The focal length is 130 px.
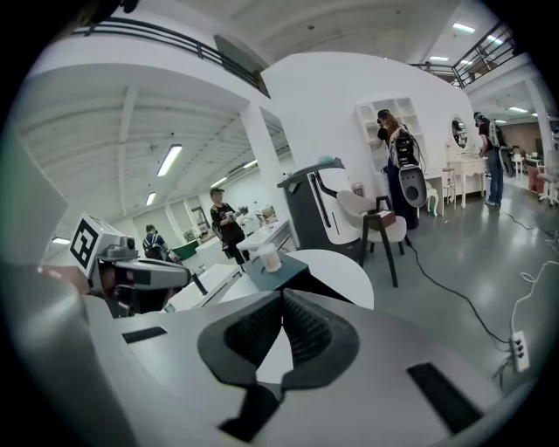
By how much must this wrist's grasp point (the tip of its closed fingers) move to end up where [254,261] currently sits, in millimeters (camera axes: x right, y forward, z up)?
(-106, 416, -94)

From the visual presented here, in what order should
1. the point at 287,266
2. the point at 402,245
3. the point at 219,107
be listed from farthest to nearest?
the point at 219,107 > the point at 402,245 > the point at 287,266

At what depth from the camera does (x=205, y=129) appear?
2093 mm

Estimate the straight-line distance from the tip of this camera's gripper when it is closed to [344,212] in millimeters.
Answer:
1069

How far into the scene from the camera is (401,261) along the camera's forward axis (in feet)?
3.439

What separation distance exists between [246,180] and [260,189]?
32.85 inches

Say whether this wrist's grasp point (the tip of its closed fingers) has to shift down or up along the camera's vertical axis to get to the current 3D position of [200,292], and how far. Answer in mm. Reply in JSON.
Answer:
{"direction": "down", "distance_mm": 470}

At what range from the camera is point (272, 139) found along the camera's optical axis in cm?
364.3

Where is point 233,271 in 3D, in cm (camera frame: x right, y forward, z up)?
(-41.8, 106.5, -39.3)

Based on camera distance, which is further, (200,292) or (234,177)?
(234,177)

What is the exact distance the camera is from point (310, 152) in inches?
92.68

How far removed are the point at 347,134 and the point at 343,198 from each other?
174.7 centimetres

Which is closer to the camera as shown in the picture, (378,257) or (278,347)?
(278,347)

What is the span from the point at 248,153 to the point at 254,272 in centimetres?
475.1

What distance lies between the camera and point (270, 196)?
1.991m

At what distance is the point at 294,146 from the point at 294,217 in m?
1.790

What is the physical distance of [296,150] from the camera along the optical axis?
2451 mm

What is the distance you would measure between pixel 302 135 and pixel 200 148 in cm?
245.8

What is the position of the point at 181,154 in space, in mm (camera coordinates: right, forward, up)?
(-2428, 2503, 1691)

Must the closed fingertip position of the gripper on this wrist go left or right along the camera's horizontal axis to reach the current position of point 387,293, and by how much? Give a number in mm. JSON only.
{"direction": "right", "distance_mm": 855}

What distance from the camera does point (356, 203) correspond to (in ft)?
3.715

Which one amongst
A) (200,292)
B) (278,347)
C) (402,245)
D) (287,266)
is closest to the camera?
(278,347)

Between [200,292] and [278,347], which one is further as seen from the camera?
[200,292]

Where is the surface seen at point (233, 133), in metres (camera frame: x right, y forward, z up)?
(-1.005, 2.315, 1.901)

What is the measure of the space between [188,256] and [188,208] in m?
2.153

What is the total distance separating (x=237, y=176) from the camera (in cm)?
582.5

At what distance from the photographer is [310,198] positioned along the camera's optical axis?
1.287 metres
